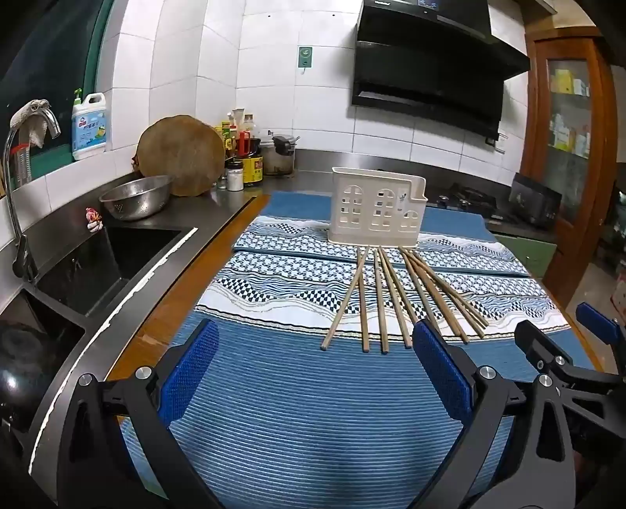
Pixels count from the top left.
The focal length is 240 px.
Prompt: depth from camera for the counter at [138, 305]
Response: 30.0 cm.

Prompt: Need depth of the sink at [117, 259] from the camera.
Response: 58.2 cm.

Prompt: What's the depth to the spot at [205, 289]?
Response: 33.9 cm.

